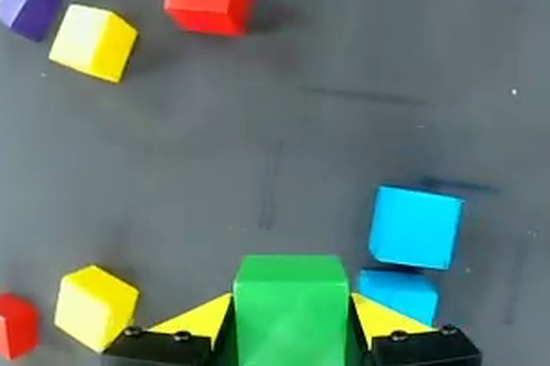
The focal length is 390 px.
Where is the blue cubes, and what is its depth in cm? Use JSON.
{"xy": [416, 228], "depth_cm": 14.6}
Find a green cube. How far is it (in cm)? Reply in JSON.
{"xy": [292, 314], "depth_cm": 9.3}
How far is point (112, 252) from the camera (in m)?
0.183
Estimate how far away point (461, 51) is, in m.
0.176
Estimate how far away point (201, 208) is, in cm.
18.1
